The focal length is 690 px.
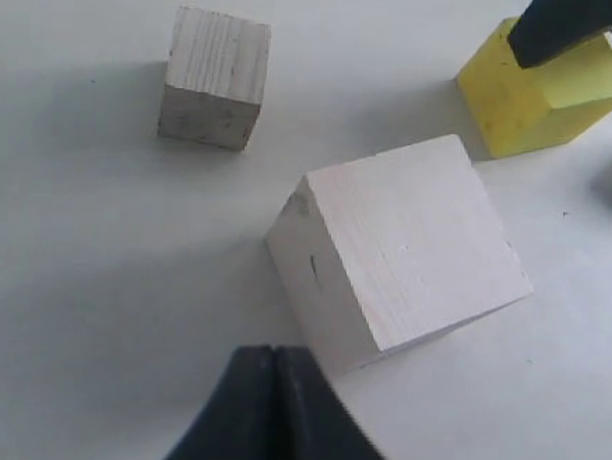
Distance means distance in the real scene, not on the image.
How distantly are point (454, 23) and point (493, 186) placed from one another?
119 mm

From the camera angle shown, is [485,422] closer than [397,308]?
No

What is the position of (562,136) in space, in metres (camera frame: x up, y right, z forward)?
(0.057, 0.155, 0.426)

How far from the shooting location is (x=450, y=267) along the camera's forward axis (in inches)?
11.57

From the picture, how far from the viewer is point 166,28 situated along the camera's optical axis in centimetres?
39.6

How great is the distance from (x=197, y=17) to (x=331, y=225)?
0.137m

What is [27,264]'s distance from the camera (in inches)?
12.81

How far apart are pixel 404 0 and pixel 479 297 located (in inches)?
9.48

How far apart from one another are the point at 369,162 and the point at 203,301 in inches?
4.33

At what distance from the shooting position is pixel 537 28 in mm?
351

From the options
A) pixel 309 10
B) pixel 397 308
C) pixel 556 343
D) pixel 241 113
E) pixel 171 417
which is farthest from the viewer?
pixel 309 10

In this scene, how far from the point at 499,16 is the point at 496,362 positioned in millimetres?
237

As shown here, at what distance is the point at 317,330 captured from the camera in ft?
1.085

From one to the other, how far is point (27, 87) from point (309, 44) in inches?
6.56

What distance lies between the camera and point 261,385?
0.327 feet

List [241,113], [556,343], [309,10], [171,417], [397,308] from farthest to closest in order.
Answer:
[309,10] → [556,343] → [241,113] → [171,417] → [397,308]

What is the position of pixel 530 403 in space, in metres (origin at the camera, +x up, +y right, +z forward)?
(-0.091, 0.117, 0.371)

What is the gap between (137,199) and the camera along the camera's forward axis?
0.353m

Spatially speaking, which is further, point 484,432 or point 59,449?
point 484,432

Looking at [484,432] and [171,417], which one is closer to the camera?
[171,417]

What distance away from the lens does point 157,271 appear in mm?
342

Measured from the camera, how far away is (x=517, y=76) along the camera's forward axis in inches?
15.27

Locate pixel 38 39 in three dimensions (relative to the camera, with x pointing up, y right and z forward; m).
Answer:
(0.104, -0.147, 0.371)
